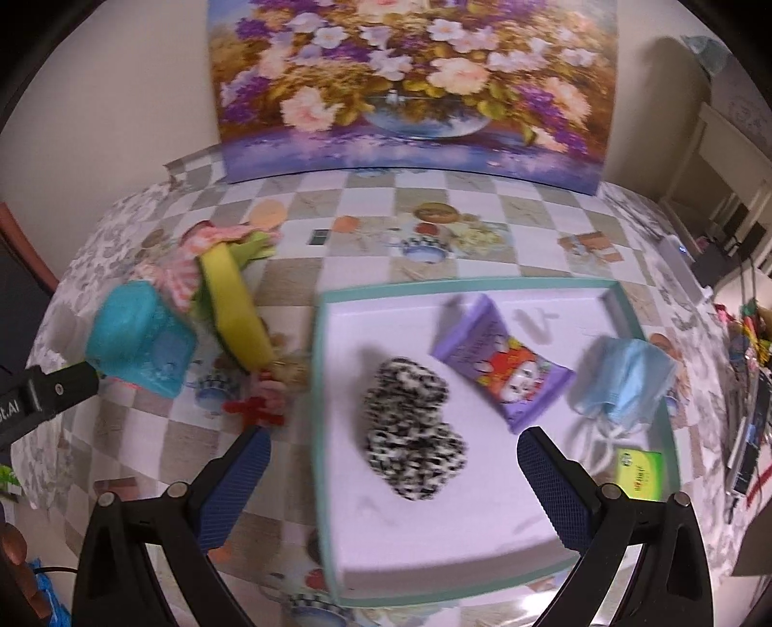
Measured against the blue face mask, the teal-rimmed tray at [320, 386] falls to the left in the image.
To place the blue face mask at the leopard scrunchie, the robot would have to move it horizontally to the left in the image.
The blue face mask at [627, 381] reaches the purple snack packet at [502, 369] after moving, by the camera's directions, 12cm to the left, 1cm up and 1cm forward.
